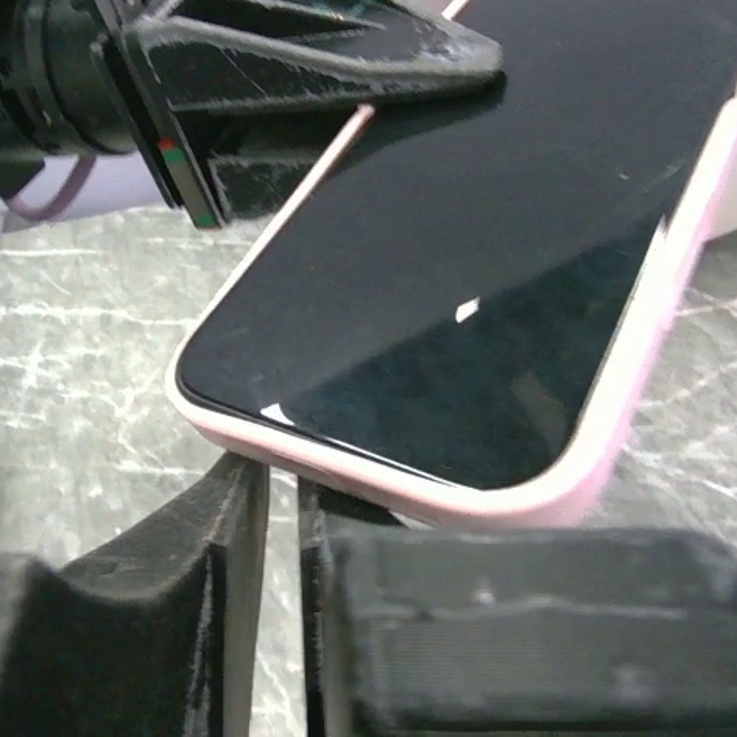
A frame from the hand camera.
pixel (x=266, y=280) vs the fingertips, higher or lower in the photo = higher
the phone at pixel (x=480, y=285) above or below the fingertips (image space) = above
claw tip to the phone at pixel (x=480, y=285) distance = 0.063 m
